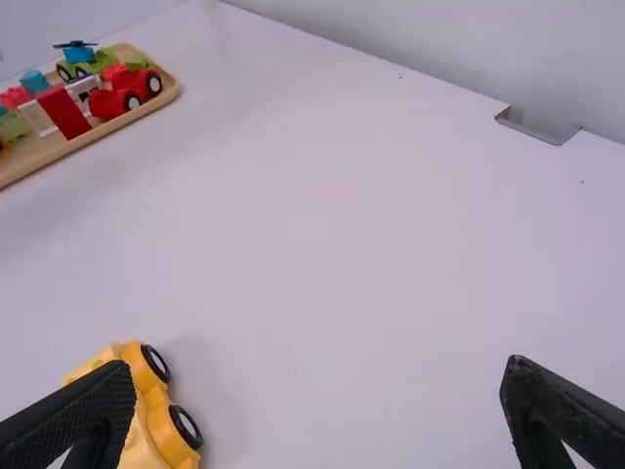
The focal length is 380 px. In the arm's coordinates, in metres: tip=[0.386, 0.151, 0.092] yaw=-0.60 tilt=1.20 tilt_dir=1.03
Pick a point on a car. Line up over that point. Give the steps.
Car: pixel (163, 439)
Spot straight below the gripper: below the image
Offset right in the image ≈ -0.095 m
Offset up in the image ≈ 0.016 m
Image right, in the arm's axes = (cos(yaw), sin(yaw)) = (cos(-0.60), sin(-0.60)) = (0.825, -0.565)
Image up, in the arm's axes = (-sin(yaw), cos(yaw)) = (0.565, 0.825)
Move = offset right × image right + offset up × image up = -0.095 × (0.825, -0.565) + 0.016 × (0.565, 0.825) = (-0.069, 0.067) m
Goal = tip + move = (0.386, 0.151) + (-0.069, 0.067) = (0.317, 0.218) m
Length of the move = √((-0.069)² + 0.067²) = 0.096 m
Lined up before the move (within 0.02 m)? 0.096 ≥ 0.02, so no
